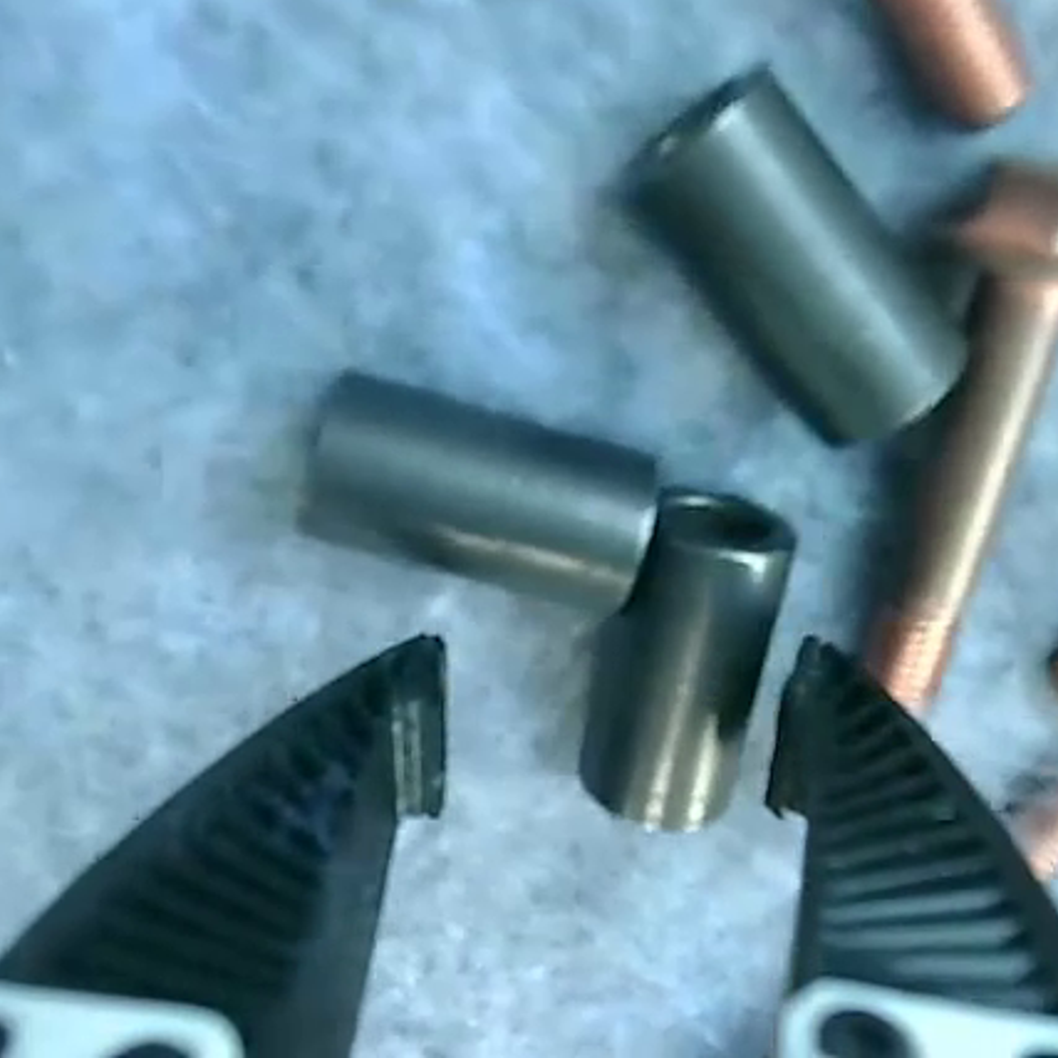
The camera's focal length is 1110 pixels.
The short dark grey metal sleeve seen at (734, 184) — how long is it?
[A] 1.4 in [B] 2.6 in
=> A
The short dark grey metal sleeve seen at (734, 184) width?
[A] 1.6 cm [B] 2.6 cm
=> A
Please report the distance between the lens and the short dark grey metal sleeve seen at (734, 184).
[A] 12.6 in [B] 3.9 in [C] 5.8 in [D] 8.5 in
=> B
